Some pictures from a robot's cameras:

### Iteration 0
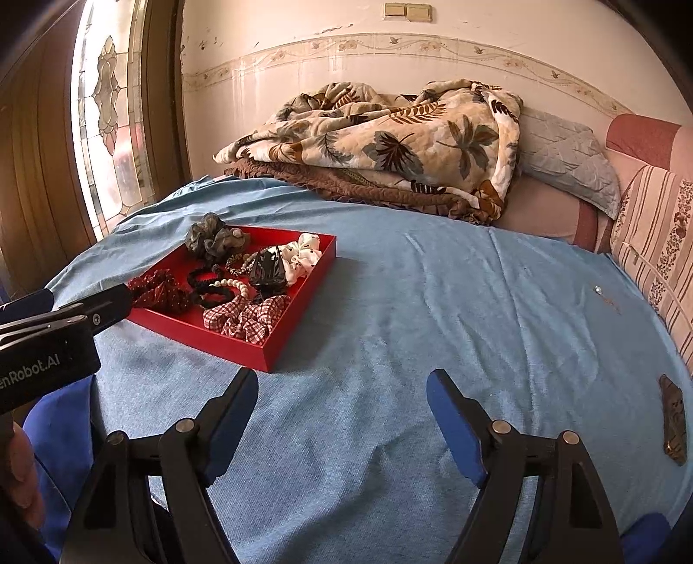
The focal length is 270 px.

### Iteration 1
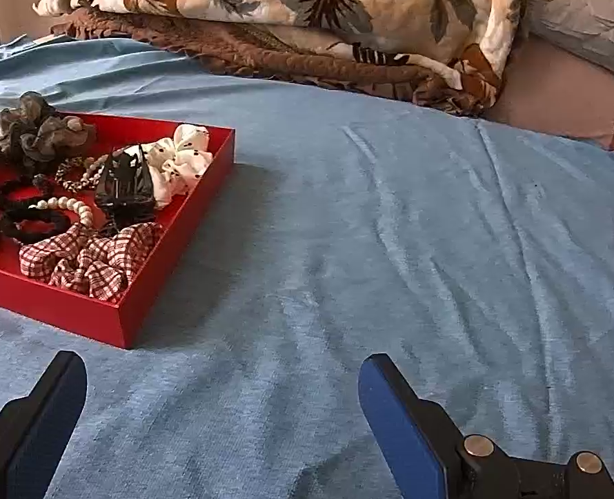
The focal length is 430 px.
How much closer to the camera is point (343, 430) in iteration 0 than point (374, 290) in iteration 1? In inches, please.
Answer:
3.8 in.
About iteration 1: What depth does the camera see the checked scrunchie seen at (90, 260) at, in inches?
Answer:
8.5 in.
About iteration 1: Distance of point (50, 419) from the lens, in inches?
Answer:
3.0 in.
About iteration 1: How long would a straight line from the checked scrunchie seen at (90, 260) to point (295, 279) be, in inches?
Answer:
5.2 in.
